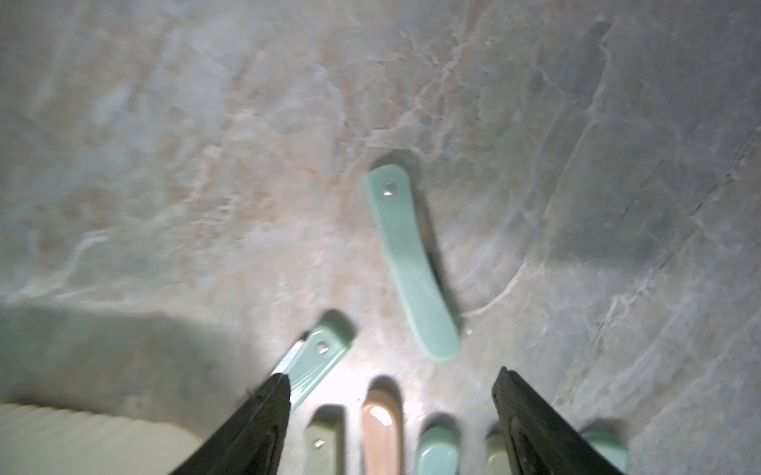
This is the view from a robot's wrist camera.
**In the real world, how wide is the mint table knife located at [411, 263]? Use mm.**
21

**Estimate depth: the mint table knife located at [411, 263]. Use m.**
0.140

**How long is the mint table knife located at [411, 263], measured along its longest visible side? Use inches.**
3.9

